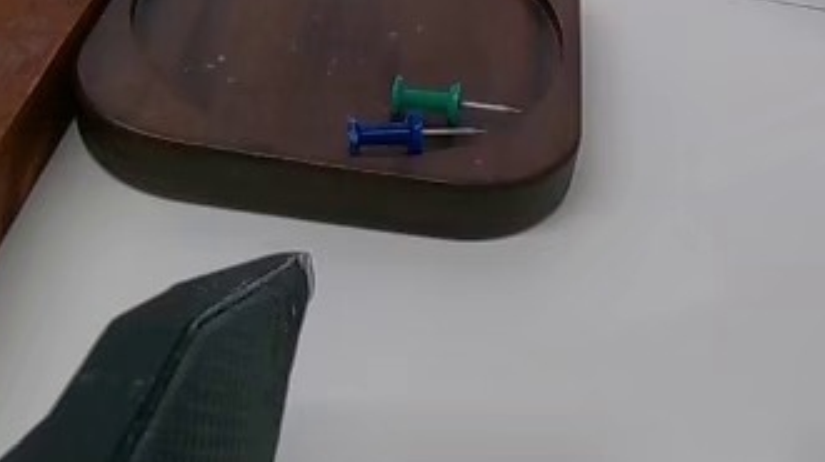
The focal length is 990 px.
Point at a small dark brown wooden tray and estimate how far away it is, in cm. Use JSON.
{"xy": [271, 178], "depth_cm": 16.4}
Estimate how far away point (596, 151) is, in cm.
20.1
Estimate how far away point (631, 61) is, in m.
0.227
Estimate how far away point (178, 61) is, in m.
0.177
